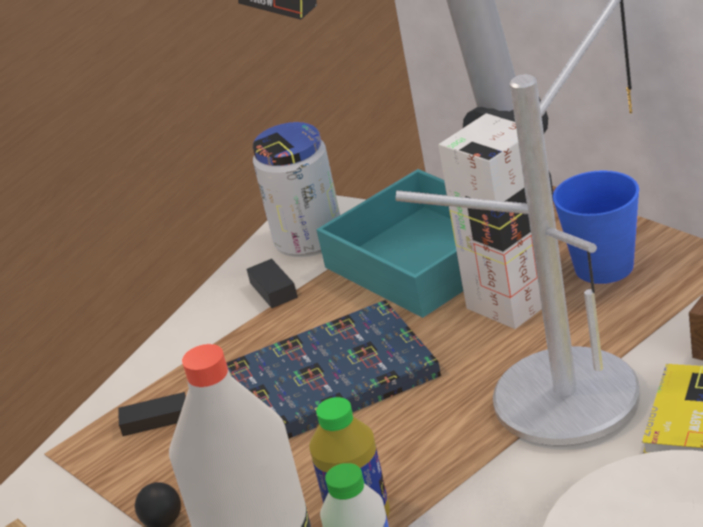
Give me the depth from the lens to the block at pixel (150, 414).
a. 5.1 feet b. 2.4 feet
a
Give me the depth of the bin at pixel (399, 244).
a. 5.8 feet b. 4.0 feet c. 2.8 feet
a
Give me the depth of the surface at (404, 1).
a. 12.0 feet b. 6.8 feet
b
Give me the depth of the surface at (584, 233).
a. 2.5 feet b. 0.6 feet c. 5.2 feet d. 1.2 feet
c
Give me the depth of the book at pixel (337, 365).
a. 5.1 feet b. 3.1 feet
a
